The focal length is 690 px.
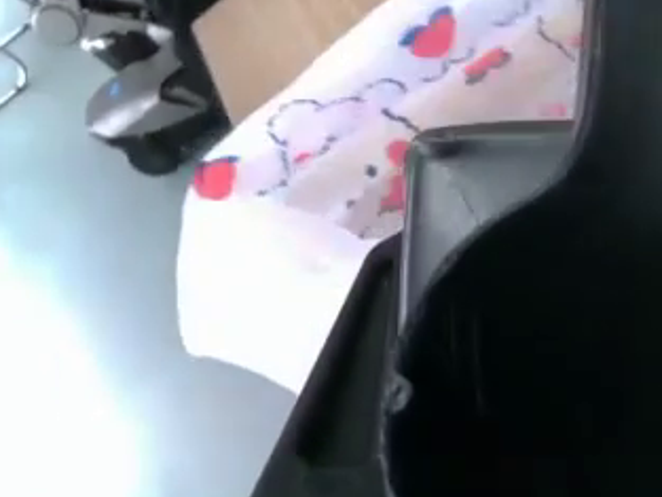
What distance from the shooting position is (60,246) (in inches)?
86.50

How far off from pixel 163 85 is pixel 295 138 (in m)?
1.57

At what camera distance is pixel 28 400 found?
185.7 cm

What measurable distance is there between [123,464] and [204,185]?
1.33 m

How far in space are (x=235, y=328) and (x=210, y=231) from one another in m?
0.07

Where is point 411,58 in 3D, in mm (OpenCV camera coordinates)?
(41, -96, 354)

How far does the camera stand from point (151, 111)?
1872 millimetres

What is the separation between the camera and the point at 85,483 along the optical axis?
1586 mm

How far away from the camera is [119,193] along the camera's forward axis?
7.206 ft

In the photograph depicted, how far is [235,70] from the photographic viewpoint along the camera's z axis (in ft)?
2.09

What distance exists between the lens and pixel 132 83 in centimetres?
195.9

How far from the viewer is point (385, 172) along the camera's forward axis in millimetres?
416

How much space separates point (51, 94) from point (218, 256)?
8.853ft

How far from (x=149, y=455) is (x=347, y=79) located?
4.422 feet

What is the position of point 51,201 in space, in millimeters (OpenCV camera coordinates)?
(-852, -140, 2374)

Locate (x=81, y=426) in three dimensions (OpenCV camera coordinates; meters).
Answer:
(-0.562, 0.412, 1.700)

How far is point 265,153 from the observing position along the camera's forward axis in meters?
0.38

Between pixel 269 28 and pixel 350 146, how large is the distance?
29.6 cm
